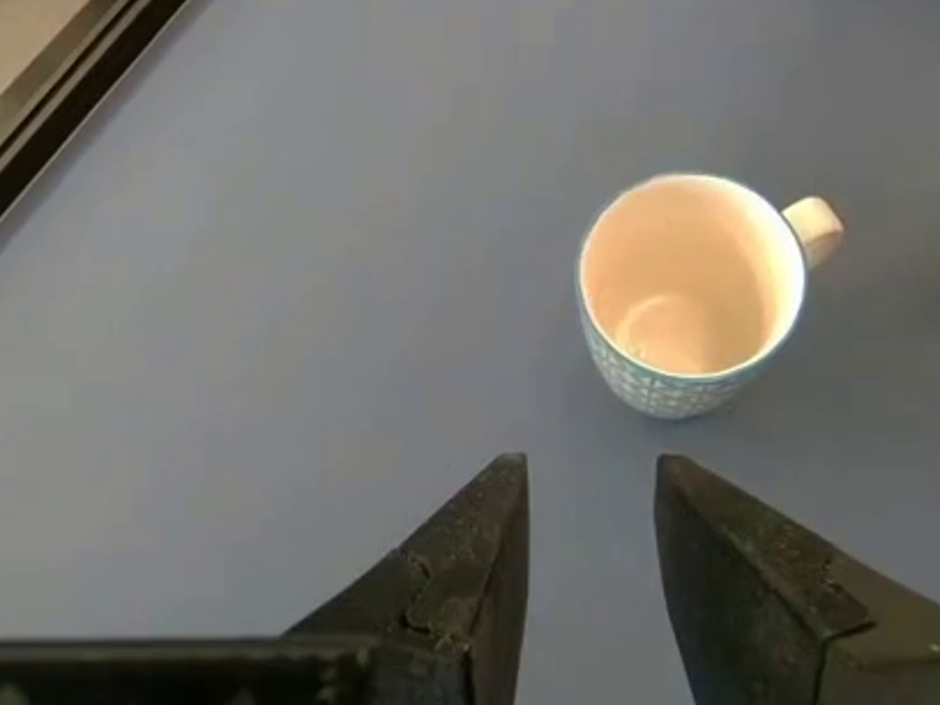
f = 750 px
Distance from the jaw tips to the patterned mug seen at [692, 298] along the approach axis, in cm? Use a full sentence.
Along the gripper's pointing direction, the patterned mug seen at [692, 298] lies ahead of the fingertips by 25.4 cm.
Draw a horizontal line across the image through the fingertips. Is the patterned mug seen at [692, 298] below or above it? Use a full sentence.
In the image, the patterned mug seen at [692, 298] is above the fingertips.
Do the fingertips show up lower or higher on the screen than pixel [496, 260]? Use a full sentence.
In the image, the fingertips appear lower than pixel [496, 260].
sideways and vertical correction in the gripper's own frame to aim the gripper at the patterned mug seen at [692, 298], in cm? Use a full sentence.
The in-plane displacement from the gripper axis to the patterned mug seen at [692, 298] amounts to 7.0 cm right and 4.2 cm down.
